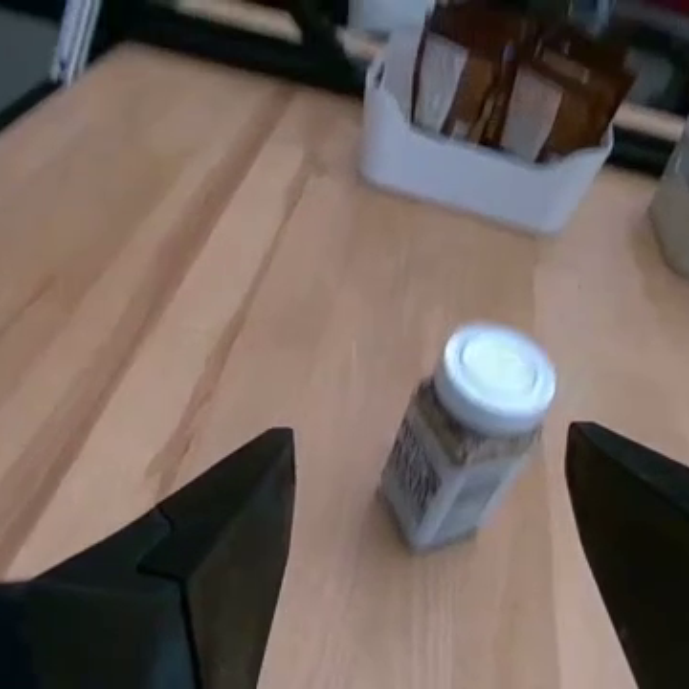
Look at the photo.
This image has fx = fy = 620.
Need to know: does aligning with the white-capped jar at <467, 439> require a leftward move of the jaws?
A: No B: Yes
A
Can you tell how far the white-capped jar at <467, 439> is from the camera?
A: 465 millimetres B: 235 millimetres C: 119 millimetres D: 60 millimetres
B
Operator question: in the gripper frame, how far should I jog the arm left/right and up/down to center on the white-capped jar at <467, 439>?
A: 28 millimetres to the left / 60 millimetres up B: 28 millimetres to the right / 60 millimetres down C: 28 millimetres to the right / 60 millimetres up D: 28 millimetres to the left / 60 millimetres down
B
